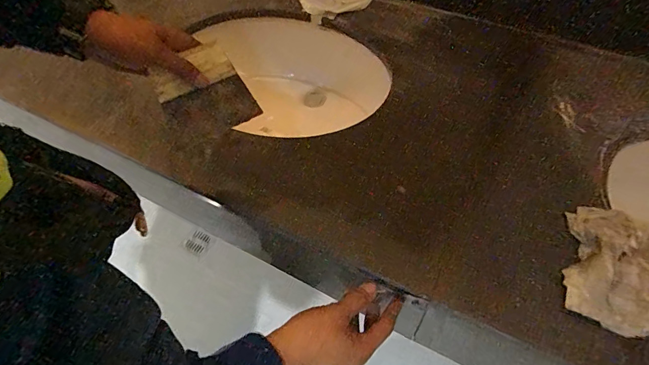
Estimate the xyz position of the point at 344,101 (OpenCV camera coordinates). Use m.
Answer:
(0.049, -0.193, 0.901)

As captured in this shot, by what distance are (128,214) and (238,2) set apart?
0.80m

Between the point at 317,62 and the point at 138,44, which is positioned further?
the point at 317,62

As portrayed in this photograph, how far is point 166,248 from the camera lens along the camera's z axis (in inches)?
56.16

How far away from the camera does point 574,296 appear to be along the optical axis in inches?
16.54

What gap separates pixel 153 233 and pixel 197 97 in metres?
1.11

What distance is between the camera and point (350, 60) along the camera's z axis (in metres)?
0.83

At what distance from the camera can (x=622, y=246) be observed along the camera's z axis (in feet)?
1.47

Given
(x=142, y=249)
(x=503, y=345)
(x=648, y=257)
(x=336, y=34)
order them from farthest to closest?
(x=142, y=249) → (x=336, y=34) → (x=503, y=345) → (x=648, y=257)

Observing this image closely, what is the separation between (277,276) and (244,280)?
0.383ft

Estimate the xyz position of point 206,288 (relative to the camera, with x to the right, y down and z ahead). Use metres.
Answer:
(-0.411, 0.371, 1.395)

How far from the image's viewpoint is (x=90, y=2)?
1.309ft

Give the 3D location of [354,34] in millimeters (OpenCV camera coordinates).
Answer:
(61, -298, 760)

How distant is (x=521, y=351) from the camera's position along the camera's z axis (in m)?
0.51

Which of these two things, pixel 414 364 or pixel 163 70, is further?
pixel 414 364

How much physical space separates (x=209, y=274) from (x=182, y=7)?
2.882 ft

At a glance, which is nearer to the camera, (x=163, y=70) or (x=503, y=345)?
(x=163, y=70)

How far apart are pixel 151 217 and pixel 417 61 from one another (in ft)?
3.71

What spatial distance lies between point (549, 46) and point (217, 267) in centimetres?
121.4

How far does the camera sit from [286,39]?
891 mm

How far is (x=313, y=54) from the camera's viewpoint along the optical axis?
87.7 cm

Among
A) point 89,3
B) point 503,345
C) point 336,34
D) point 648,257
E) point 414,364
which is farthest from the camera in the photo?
point 414,364

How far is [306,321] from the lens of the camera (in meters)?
0.39
